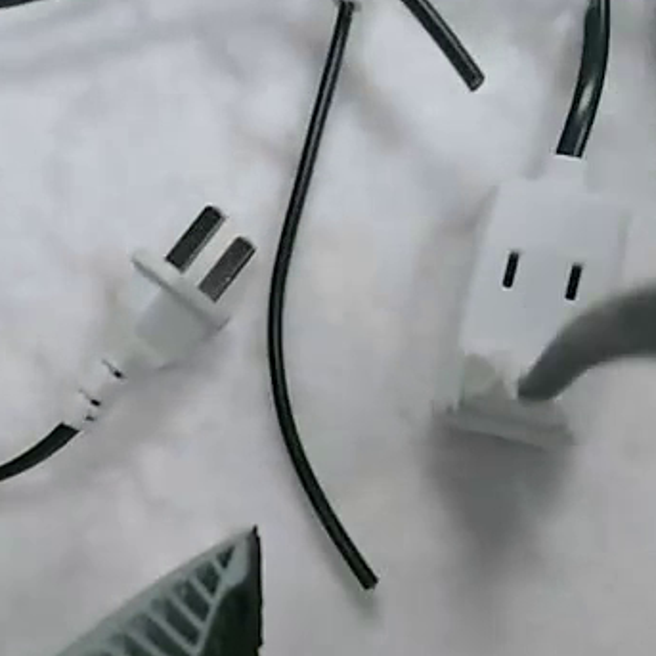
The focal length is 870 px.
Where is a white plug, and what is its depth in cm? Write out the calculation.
Location: (551, 251)
Endpoints: (502, 434), (572, 159)
Span in the image = √((572 − 502)² + (434 − 159)²) = 284 px
Real span ≈ 5.2 cm
Depth = focal length × real span ÷ span in the image = 870 × 5.2 ÷ 284 = 15.9 cm
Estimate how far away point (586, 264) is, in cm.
15.9
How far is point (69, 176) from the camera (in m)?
0.174
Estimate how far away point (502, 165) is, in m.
0.165
